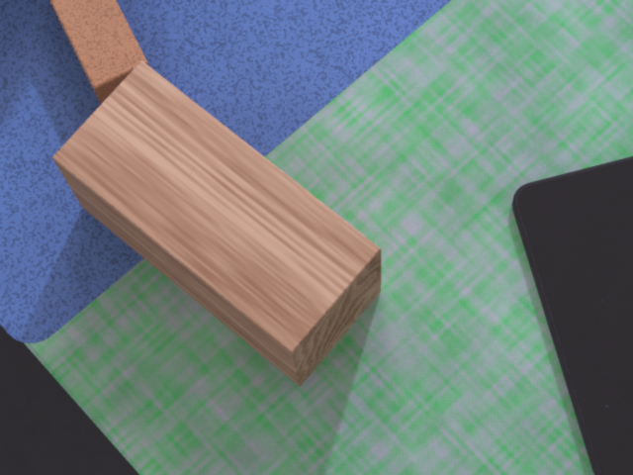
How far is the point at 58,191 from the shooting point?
76.2cm

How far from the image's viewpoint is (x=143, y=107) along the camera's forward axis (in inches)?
27.33

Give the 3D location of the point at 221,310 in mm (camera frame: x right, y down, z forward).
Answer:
(-43, 33, 706)

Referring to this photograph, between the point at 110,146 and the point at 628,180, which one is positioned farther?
the point at 628,180

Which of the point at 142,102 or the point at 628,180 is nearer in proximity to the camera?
the point at 142,102

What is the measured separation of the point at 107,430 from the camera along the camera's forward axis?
2.388 feet

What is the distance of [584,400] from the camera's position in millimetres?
715

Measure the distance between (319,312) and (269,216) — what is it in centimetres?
4.9

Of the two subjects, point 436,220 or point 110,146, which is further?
point 436,220

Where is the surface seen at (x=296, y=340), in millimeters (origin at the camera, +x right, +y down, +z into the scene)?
(-9, 44, 661)

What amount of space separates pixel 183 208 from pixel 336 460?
0.460 feet

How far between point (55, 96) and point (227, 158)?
13.4 cm

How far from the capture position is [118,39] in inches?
29.68

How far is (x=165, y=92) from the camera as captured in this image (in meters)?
0.696

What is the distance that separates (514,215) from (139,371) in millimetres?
194

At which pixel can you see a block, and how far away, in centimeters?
(222, 222), 67.7 centimeters

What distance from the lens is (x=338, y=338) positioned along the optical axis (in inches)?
28.78

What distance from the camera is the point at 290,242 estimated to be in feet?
2.210
